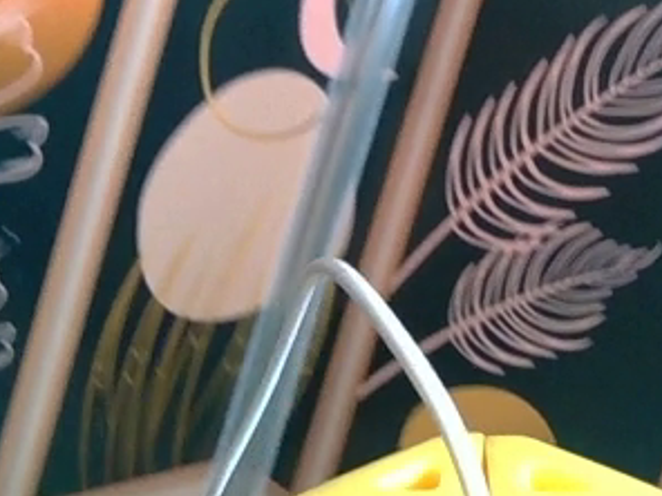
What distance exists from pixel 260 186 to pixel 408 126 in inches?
6.11

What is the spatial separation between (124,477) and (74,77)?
1.304 ft

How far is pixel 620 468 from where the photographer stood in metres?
0.737

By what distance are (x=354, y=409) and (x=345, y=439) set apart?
3.1 cm

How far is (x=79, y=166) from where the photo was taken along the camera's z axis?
0.722 metres

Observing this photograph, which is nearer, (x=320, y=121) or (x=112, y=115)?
(x=112, y=115)

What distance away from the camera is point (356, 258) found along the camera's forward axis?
91.7 cm

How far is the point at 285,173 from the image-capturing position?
2.932ft

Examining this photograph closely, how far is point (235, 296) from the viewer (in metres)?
0.907

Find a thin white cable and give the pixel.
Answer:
[399,336]

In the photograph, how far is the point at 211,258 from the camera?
864 mm

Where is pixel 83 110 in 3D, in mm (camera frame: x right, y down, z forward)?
(-186, -107, 704)

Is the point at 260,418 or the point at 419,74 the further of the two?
the point at 260,418

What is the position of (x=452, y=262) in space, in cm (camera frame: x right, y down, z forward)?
(11.7, 1.3, 84.3)

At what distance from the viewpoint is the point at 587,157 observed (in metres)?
0.751

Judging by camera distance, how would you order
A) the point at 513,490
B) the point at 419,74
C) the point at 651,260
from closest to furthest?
the point at 513,490, the point at 651,260, the point at 419,74

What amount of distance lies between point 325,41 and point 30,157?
0.305m

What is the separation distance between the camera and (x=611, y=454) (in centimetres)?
73.9
